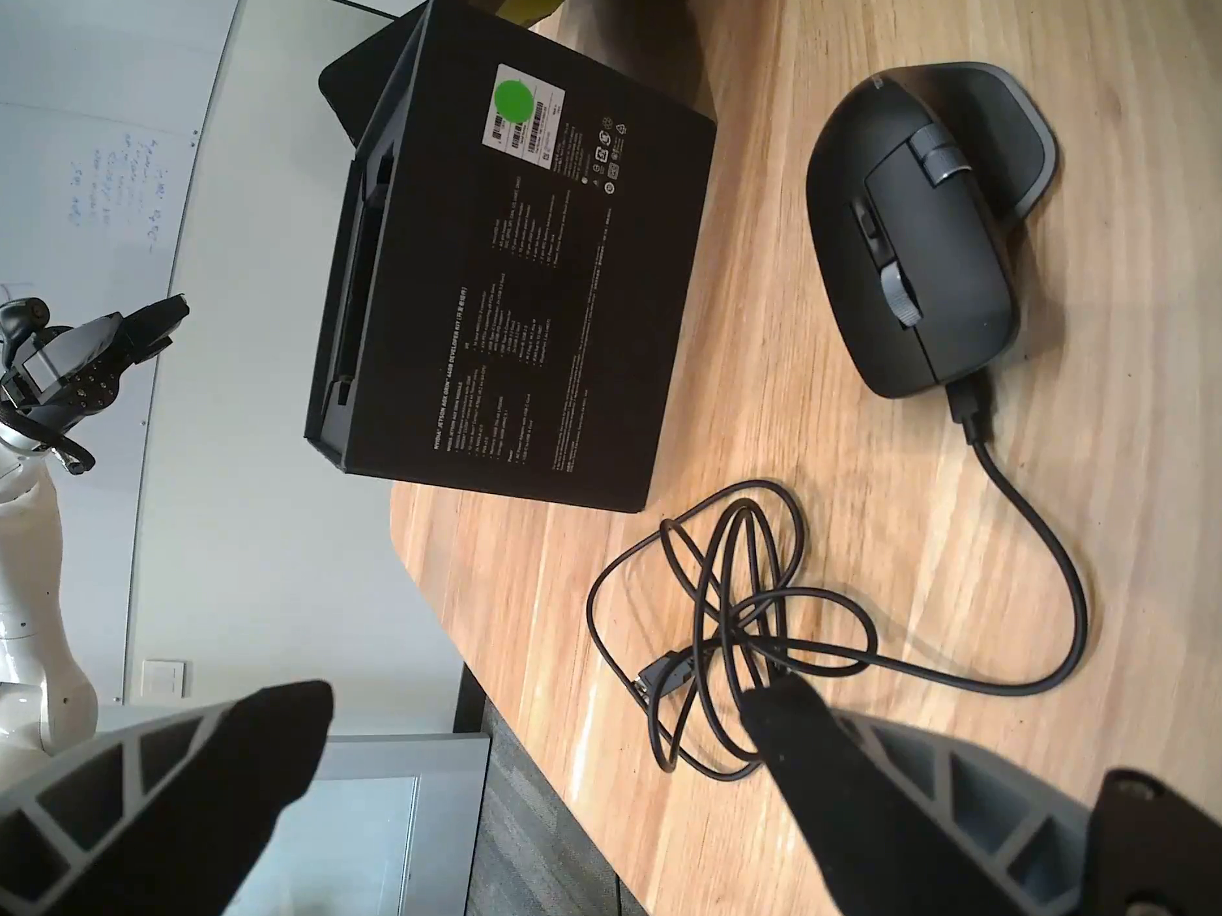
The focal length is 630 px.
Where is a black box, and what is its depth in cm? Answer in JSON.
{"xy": [519, 298], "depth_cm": 28.0}
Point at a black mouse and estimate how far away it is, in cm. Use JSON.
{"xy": [910, 253], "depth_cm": 16.7}
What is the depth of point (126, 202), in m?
1.701
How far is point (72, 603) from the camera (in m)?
1.777
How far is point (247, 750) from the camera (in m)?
0.082
